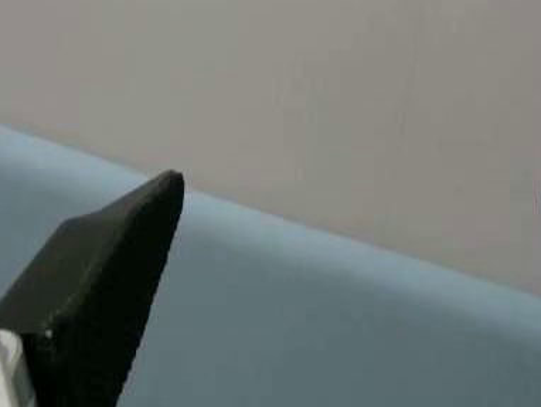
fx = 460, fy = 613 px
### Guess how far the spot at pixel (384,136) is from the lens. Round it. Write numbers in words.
Sixty-eight centimetres

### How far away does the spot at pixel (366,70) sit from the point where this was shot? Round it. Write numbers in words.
Sixty-seven centimetres

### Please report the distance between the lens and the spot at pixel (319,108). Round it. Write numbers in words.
Sixty-nine centimetres

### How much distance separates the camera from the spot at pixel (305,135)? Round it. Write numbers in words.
Seventy centimetres

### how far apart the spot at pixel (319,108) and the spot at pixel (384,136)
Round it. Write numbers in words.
Ten centimetres

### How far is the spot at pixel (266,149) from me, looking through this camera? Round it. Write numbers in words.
Seventy-one centimetres

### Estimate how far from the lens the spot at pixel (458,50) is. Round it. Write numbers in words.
Sixty-five centimetres

